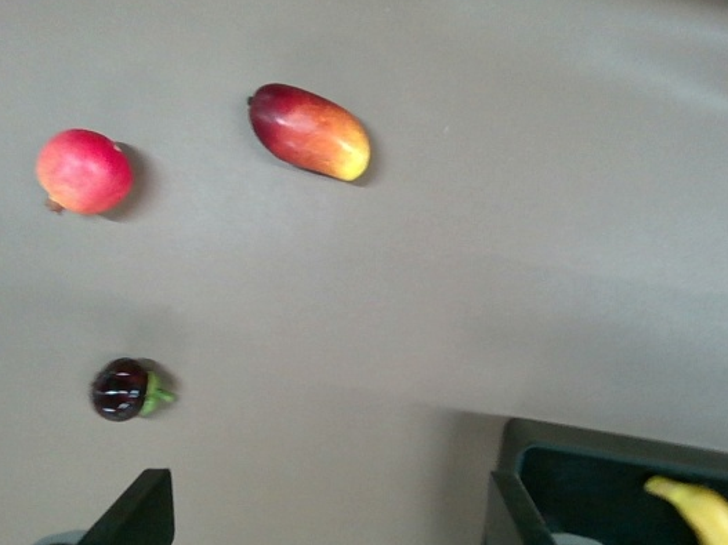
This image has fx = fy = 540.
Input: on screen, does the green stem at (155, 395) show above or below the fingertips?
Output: The green stem at (155, 395) appears above the fingertips in the image.
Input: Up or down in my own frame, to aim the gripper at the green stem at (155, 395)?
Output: For pointing at the green stem at (155, 395), the required vertical shift in the end effector's frame is down.
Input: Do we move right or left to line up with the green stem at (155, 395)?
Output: Measured against the claw, the green stem at (155, 395) lies left.
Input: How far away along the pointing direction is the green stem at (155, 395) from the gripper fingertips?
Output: Only counting the approach direction, the green stem at (155, 395) is forward of the fingertip plane by 14.2in.
